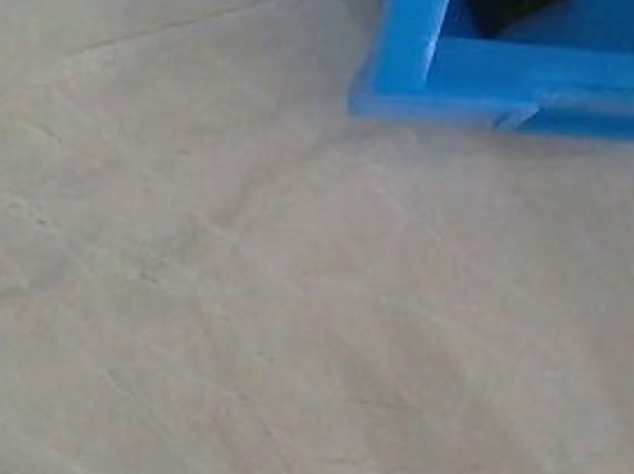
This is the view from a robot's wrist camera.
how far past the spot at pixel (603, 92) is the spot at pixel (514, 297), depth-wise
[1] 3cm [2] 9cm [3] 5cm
3
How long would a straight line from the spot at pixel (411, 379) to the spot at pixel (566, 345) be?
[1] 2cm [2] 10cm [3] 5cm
3
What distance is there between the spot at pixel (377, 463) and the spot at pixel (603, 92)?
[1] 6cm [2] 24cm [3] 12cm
3
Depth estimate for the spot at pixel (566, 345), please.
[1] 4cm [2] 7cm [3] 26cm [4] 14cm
3
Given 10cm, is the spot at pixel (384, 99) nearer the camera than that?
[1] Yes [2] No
2
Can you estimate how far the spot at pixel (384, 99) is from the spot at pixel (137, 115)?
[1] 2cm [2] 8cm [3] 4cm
2
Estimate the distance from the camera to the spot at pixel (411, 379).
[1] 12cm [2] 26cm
2
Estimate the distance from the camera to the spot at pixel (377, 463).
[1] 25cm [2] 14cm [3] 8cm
1
